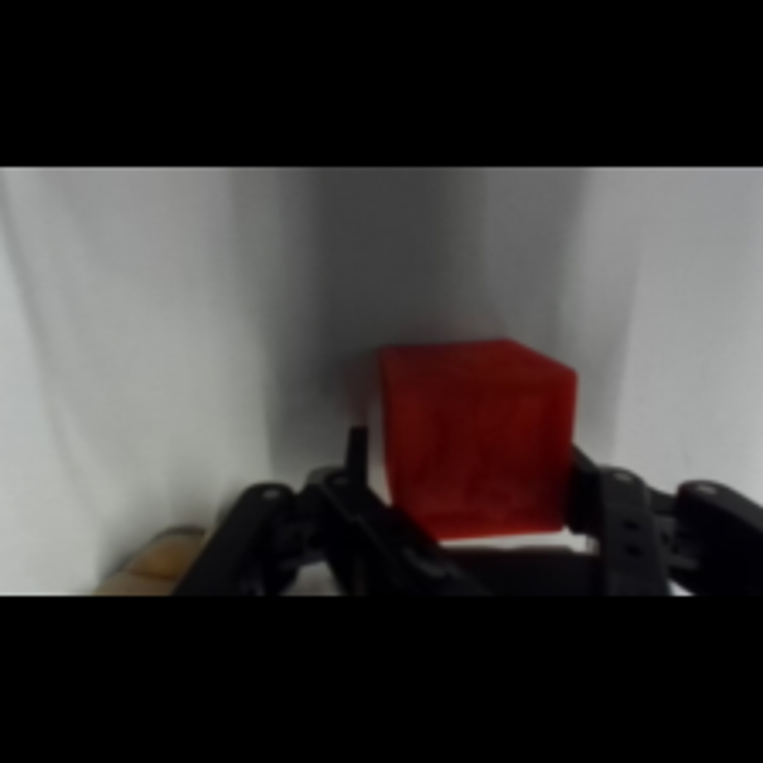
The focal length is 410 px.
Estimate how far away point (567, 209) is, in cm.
15.4
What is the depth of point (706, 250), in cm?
16.1
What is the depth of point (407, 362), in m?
0.135
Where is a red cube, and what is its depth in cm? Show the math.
Pixel: (478, 434)
Endpoints: (385, 444), (569, 436)
Size in pixels = √((569 − 385)² + (444 − 436)²) = 184 px
Actual size ≈ 5.3 cm
Distance = focal length × actual size ÷ size in pixels = 410 × 5.3 ÷ 184 = 11.8 cm
